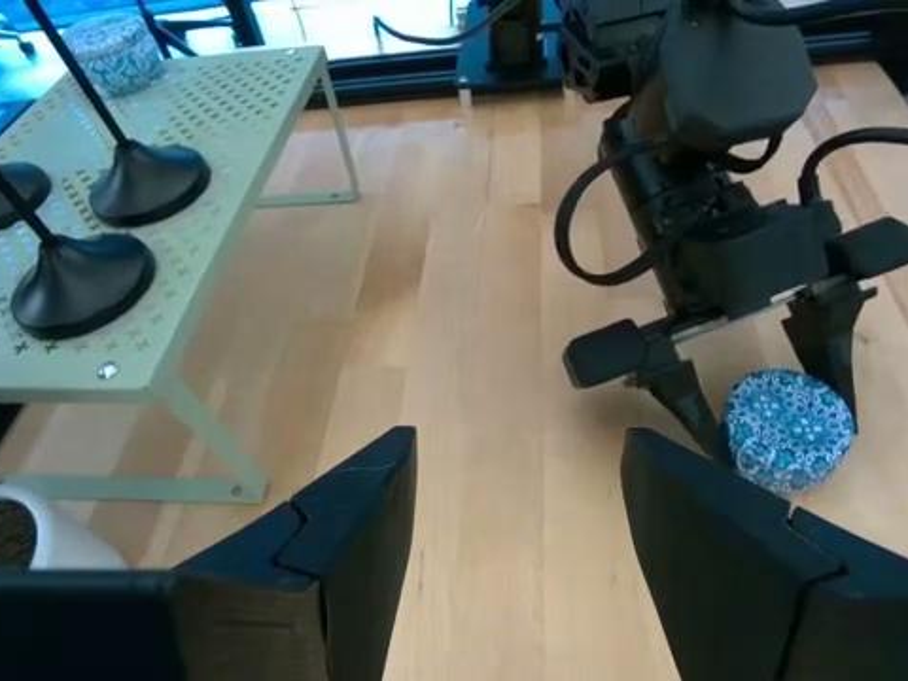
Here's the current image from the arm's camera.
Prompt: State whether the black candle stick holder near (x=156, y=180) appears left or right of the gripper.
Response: Looks like left.

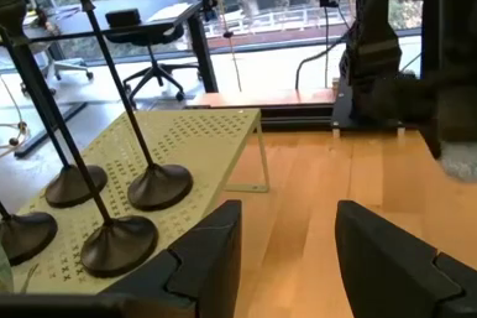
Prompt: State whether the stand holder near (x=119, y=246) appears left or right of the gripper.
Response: Looks like left.

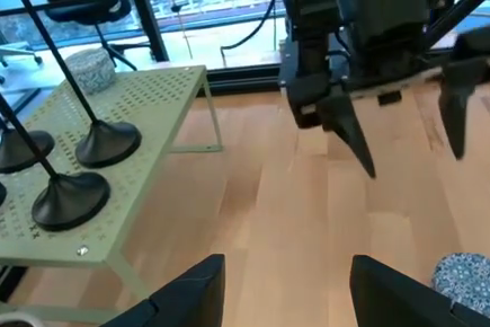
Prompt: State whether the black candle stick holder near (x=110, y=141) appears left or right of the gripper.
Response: Looks like left.

